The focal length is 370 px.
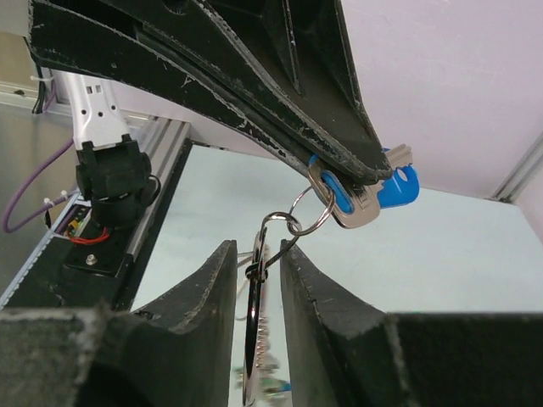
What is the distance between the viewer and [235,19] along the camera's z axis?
4.81 inches

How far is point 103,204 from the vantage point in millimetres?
494

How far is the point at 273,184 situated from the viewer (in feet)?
2.267

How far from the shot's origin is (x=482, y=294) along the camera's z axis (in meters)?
0.589

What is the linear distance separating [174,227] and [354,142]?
0.495 metres

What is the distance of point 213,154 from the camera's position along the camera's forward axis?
0.725 metres

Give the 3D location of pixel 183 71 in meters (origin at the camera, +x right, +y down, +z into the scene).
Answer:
(-0.028, -0.042, 0.116)

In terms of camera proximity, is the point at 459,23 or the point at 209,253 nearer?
the point at 209,253

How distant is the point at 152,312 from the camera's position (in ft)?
0.246

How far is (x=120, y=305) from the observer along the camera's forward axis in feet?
1.519

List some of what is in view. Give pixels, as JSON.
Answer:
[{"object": "keyring", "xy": [293, 233]}]

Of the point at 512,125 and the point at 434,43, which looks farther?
the point at 512,125

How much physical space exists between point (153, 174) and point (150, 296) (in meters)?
0.252

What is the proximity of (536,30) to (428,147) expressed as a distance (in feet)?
0.858

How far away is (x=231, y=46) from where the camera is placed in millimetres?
105

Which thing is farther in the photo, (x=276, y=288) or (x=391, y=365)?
(x=276, y=288)

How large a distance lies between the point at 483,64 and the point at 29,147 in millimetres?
832

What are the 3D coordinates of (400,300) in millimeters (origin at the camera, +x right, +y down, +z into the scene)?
(193, 146, 550)
